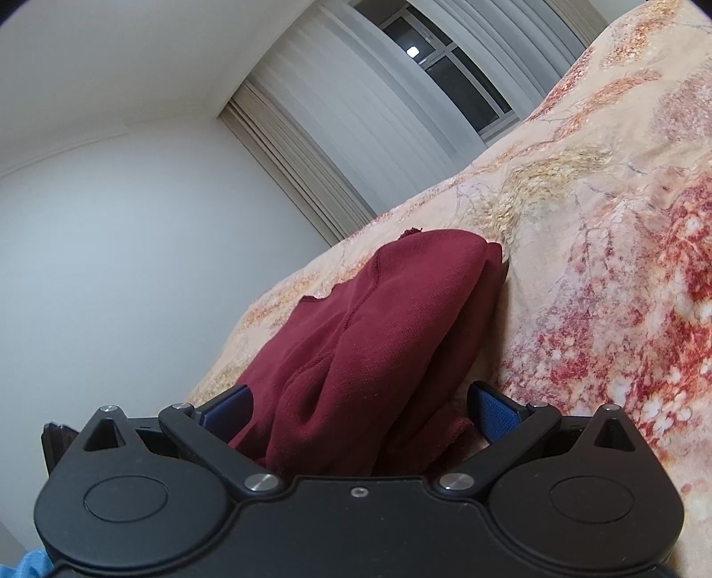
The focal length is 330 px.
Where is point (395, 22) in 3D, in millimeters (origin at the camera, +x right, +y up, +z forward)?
(345, 2793, 2374)

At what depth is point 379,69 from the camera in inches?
84.84

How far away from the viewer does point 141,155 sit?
1868mm

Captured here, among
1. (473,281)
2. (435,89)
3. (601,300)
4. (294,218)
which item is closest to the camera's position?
(601,300)

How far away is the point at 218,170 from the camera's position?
2416 millimetres

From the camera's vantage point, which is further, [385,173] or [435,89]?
[385,173]

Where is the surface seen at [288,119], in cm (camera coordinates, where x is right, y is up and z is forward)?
(-64.4, 165.9, 258.4)

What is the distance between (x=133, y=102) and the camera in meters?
1.738

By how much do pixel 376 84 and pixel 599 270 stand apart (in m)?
2.741

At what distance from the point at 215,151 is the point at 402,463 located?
118.59 inches

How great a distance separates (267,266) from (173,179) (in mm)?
987

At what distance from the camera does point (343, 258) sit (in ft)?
2.362

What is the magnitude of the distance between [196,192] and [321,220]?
1182 millimetres

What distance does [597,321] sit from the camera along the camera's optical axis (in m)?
0.101

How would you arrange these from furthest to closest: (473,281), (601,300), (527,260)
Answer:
1. (527,260)
2. (473,281)
3. (601,300)

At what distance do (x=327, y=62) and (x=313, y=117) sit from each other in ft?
1.730

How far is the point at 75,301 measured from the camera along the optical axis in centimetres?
124.7

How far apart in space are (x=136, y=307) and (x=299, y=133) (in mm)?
2002

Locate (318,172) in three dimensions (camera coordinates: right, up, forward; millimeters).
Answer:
(-372, 1174, 2762)

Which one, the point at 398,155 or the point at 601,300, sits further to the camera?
the point at 398,155

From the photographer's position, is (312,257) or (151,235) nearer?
(151,235)

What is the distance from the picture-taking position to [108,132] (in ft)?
5.462

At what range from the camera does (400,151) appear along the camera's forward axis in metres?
2.470
